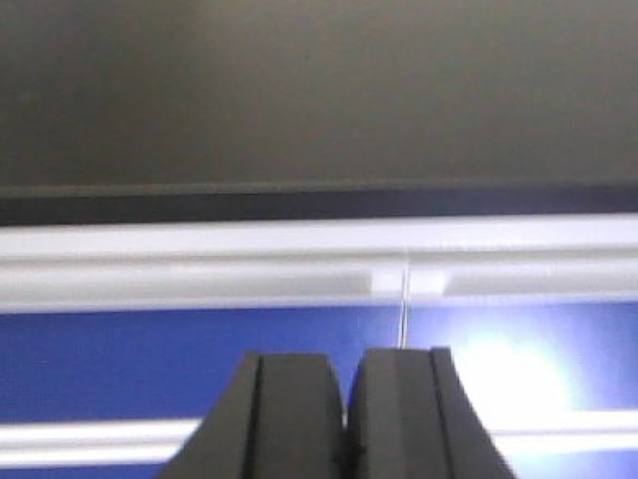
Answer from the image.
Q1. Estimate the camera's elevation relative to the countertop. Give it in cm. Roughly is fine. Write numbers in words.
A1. Twenty-two centimetres

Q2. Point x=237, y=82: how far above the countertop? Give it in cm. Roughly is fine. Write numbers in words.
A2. Zero centimetres

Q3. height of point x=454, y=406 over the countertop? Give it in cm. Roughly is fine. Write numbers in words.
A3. Fifteen centimetres

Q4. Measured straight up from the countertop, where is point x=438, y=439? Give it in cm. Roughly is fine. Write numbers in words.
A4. Fifteen centimetres

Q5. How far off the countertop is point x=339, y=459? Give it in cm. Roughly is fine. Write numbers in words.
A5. Fourteen centimetres

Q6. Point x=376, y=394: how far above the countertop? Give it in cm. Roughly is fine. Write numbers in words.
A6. Fifteen centimetres

